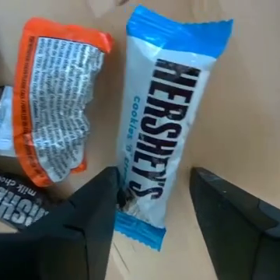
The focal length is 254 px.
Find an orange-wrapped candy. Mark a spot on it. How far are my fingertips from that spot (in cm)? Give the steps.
Where the fingertips would meet: at (161, 181), depth ≈ 10.9 cm
Orange-wrapped candy: at (58, 101), depth ≈ 8.8 cm
Ahead = object depth - fingertip depth = 8.8 - 10.9 = -2.1 cm
Right of the fingertips ≈ -3.8 cm
Down from the fingertips ≈ -3.1 cm
Total distance = sqrt(ahead^2 + right^2 + down^2) = sqrt((-2.1)^2 + (-3.8)^2 + (-3.1)^2) = 5.3 cm
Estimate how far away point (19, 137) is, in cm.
8.9
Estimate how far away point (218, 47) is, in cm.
7.2
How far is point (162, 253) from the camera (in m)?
0.118
